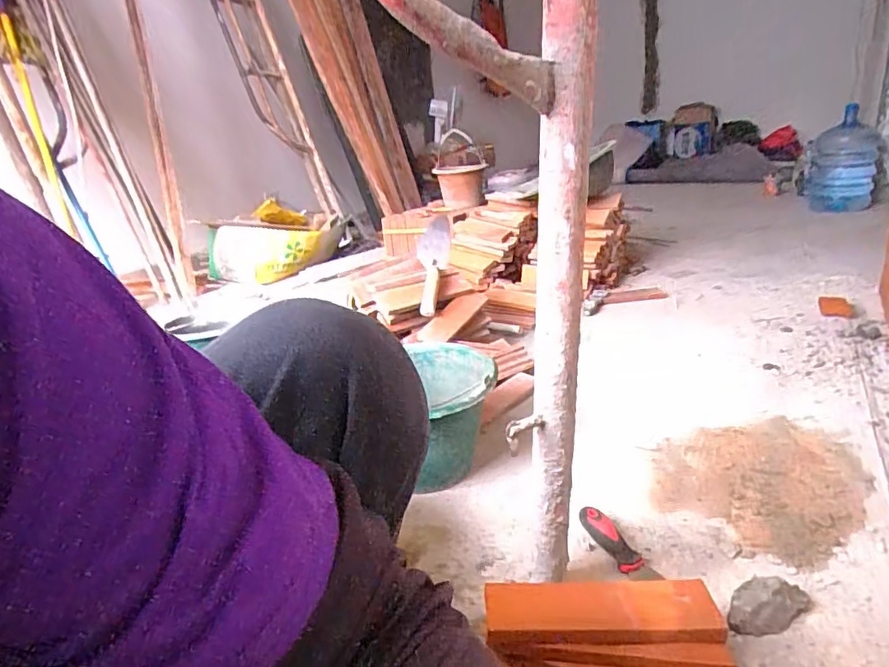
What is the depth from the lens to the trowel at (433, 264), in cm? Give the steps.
Edge pixels: (438, 215), (426, 317)
Real span parallel to the image plane ≈ 24.5 cm
Span in the image = √((438 - 426)² + (317 - 215)²) = 103 px
Focal length ≈ 540 px
Depth = focal length × real span / span in the image = 540 × 24.5 / 103 = 128.4 cm
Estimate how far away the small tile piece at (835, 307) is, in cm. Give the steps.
Edge pixels: (818, 306), (853, 308)
Real span parallel to the image plane ≈ 9.3 cm
Span in the image = √((853 - 818)² + (308 - 306)²) = 35 px
Depth = focal length × real span / span in the image = 540 × 9.3 / 35 = 143.5 cm
